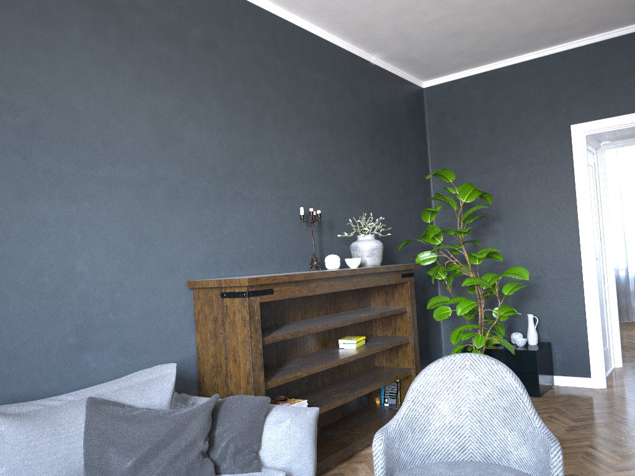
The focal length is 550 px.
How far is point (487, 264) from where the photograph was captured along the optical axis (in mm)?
5275

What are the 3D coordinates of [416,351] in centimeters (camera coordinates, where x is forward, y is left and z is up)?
(418, -75, -80)

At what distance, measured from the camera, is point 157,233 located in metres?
2.86

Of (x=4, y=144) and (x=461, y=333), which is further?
(x=461, y=333)

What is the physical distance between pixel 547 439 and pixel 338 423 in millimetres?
2185

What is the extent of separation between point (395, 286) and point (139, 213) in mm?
2191

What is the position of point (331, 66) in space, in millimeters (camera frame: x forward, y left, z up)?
(4297, -109, 1409)

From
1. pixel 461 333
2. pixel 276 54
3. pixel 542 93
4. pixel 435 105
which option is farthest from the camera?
pixel 435 105

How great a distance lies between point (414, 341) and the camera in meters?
4.17

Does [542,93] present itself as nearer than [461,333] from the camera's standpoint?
No

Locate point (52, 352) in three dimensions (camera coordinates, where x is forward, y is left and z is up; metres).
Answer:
(2.37, 1.14, -0.46)

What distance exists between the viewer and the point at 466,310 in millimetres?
4051

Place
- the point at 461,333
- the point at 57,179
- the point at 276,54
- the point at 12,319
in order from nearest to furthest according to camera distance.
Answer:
the point at 12,319 < the point at 57,179 < the point at 276,54 < the point at 461,333

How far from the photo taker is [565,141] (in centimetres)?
485

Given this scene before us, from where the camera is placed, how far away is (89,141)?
2587 millimetres

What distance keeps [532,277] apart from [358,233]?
1.78 m

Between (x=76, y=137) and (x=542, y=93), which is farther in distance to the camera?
(x=542, y=93)

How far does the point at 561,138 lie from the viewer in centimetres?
487

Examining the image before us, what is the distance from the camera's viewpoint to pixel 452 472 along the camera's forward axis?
6.64 ft

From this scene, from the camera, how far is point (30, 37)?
2.39 metres

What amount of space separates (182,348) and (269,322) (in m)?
0.66

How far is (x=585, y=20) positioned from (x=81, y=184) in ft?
13.1

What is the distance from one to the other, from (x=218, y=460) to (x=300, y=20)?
3096 millimetres
